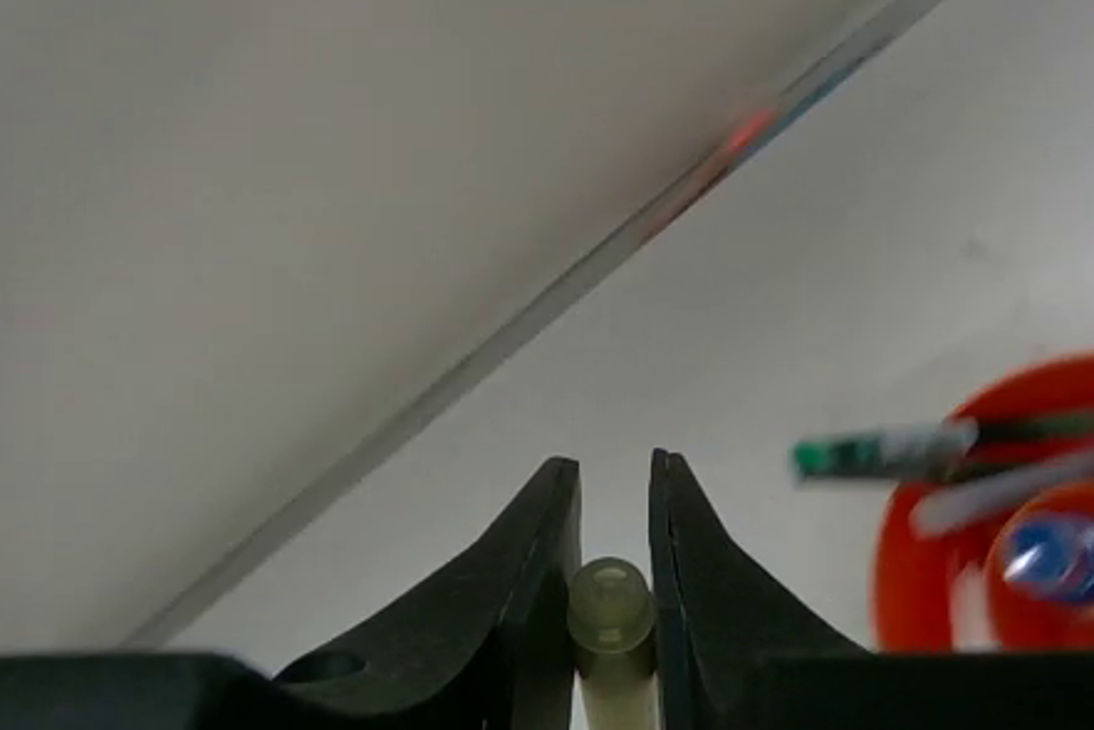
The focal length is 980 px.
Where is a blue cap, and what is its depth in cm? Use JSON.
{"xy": [1063, 558], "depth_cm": 26.4}
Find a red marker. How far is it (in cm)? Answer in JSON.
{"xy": [986, 496], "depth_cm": 30.4}
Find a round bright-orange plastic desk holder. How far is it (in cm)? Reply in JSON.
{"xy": [909, 570], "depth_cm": 31.8}
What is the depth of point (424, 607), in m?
0.089
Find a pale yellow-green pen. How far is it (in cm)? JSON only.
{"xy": [617, 679], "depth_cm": 13.2}
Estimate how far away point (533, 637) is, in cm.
8.9
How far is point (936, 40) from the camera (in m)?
0.462
